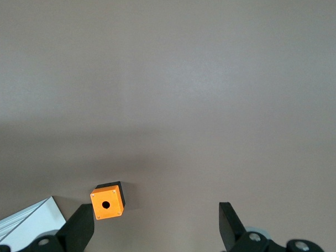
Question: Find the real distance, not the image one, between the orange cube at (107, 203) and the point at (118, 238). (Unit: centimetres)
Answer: 15.1 cm

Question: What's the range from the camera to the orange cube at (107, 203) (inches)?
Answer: 23.6 in

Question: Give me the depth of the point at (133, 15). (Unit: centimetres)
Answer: 57.9 cm

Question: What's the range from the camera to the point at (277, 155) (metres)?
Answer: 0.632 m

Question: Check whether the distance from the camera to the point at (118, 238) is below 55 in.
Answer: yes

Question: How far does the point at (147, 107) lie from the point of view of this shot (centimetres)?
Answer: 61.2 cm

